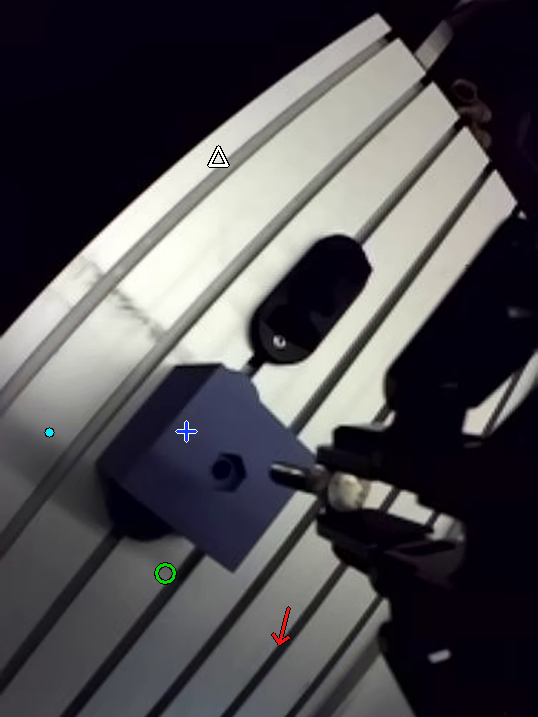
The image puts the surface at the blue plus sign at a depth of 25.0 cm.
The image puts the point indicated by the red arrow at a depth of 35.5 cm.
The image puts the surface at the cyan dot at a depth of 28.5 cm.
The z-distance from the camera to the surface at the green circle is 31.3 cm.
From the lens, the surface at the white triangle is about 33.3 cm away.
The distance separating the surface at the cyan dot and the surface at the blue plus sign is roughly 9.1 cm.
